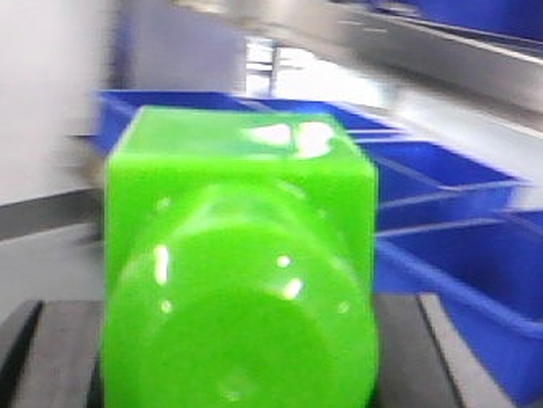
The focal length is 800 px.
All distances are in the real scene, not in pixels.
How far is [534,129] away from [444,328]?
1.19m

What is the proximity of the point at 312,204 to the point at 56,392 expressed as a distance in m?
0.04

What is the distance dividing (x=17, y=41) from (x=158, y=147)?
6.970 feet

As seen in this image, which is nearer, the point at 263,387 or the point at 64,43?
the point at 263,387

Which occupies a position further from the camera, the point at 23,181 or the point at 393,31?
the point at 23,181

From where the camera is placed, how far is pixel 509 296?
1.88 m

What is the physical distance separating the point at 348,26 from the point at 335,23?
3.2 centimetres

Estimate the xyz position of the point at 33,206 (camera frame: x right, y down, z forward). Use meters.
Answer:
(-0.693, 0.009, 2.316)

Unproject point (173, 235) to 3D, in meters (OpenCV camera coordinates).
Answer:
(-0.010, 0.003, 0.086)

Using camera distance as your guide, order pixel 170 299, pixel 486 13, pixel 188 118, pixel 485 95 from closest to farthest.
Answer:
pixel 170 299
pixel 188 118
pixel 485 95
pixel 486 13

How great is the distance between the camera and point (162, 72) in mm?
2374

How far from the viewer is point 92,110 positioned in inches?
89.20

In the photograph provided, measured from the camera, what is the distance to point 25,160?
7.340 ft

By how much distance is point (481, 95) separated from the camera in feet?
4.24

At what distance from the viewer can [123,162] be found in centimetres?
9.5

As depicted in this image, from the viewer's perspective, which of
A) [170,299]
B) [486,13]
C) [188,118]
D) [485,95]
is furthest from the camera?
[486,13]

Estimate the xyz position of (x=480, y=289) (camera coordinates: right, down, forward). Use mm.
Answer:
(461, 186, 1863)

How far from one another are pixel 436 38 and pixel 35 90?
1.25 meters

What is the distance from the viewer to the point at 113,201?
0.316ft

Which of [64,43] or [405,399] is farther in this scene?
[64,43]

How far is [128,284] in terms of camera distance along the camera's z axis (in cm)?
8.7

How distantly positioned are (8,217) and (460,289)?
1.40m

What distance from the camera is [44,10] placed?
2.08 meters
